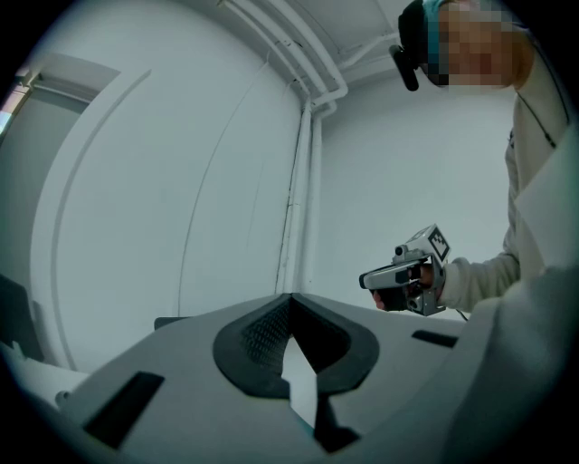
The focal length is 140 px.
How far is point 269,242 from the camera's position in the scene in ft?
2.558

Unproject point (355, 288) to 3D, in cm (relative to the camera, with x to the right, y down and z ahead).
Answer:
(48.2, 44.9, 92.0)

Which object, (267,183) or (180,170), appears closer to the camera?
(180,170)

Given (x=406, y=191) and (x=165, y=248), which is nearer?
(x=165, y=248)

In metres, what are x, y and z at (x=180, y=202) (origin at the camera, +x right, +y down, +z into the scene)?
(-0.414, -0.098, 0.421)

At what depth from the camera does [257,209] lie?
71.7cm

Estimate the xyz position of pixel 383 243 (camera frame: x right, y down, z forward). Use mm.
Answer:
(678, 108, 899)

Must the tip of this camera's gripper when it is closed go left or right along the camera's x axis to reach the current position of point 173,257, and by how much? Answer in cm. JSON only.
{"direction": "left", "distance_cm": 43.2}

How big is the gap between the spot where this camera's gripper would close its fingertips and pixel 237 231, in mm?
573

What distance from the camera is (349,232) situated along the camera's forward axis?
1063mm

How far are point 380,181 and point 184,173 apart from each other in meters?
1.326

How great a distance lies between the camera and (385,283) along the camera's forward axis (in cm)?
18.5

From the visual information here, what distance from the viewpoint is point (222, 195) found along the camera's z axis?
556mm

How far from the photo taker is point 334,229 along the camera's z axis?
3.743ft

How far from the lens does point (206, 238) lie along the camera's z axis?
19.69 inches

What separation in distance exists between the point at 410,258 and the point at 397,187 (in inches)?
40.62

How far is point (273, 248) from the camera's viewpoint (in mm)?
807

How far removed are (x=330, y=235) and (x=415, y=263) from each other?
38.24 inches

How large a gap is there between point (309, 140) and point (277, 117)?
0.520 meters

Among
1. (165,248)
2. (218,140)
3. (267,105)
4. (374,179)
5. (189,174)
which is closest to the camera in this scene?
(165,248)

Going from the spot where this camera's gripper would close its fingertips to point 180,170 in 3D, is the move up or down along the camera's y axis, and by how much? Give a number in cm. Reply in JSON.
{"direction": "up", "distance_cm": 27.6}

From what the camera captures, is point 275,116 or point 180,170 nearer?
point 180,170

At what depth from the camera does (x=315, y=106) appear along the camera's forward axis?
3.758 ft

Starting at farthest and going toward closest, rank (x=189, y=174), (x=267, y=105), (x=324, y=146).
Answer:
1. (x=324, y=146)
2. (x=267, y=105)
3. (x=189, y=174)

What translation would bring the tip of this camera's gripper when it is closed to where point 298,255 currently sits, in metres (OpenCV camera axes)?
(0.038, 0.135, 0.855)

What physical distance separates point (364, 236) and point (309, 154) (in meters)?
0.902

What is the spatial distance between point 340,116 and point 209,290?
221.8 cm
